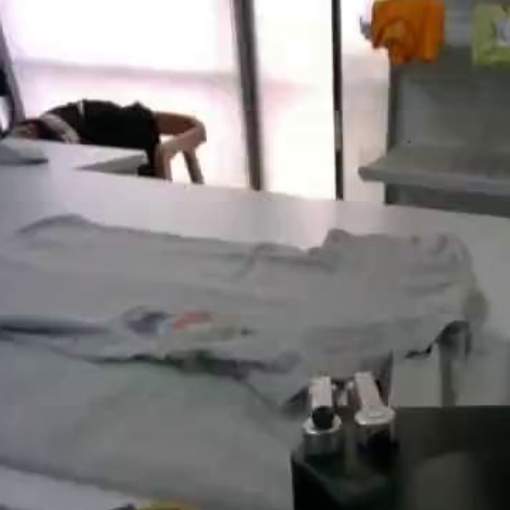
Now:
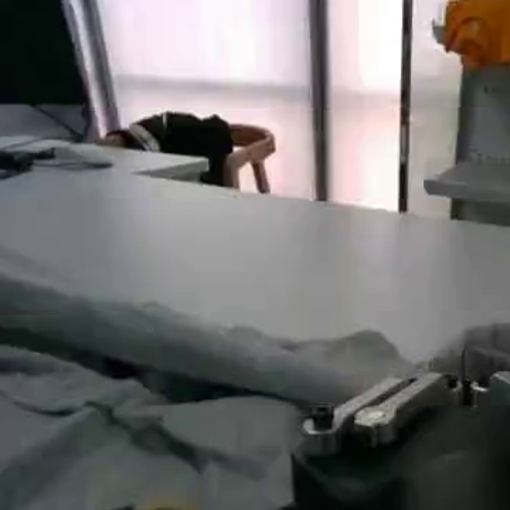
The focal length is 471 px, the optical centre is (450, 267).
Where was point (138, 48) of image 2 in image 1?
[40, 30]
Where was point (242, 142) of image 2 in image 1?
[171, 131]
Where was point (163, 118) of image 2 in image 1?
[79, 106]
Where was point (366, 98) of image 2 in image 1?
[296, 87]
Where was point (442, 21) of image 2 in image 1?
[369, 20]
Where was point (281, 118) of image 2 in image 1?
[208, 106]
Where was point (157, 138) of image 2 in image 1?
[74, 127]
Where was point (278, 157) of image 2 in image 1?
[209, 146]
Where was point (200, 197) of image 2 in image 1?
[148, 192]
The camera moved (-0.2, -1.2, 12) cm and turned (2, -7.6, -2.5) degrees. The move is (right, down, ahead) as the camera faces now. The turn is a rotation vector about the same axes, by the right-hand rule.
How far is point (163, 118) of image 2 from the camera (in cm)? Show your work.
In image 1: (79, 106)
Lens distortion: too large to triangulate
Depth ≈ 180.0 cm
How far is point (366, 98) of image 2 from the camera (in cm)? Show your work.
In image 1: (296, 87)
Lens distortion: small
Corrected for the turn = (296, 87) rotated by (-2, 7.6, 2.5) degrees = (371, 106)
Parallax in y = 106 − 98 = 8 px, too small to triangulate
Depth ≈ 182.4 cm
